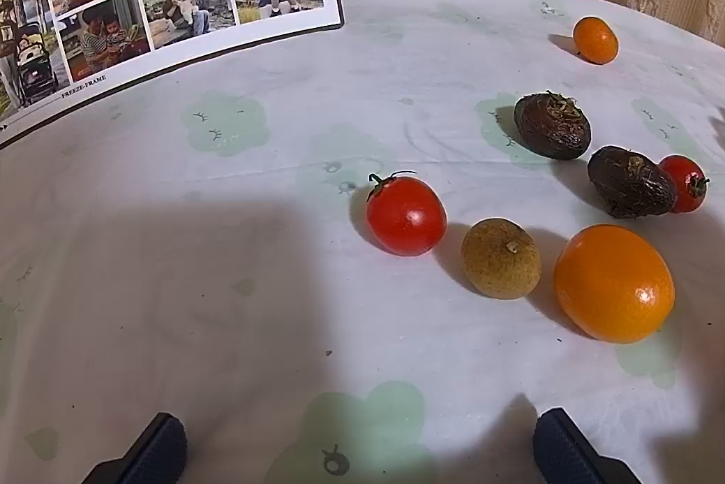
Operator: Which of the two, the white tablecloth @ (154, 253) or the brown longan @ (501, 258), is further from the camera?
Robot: The white tablecloth.
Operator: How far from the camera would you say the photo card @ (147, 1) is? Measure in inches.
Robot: 8.8 in.
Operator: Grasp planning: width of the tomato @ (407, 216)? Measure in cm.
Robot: 2.7 cm.
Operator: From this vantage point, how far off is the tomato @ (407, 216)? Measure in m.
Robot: 0.136 m.
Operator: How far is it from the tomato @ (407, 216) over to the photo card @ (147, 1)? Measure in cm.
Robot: 25.9 cm.
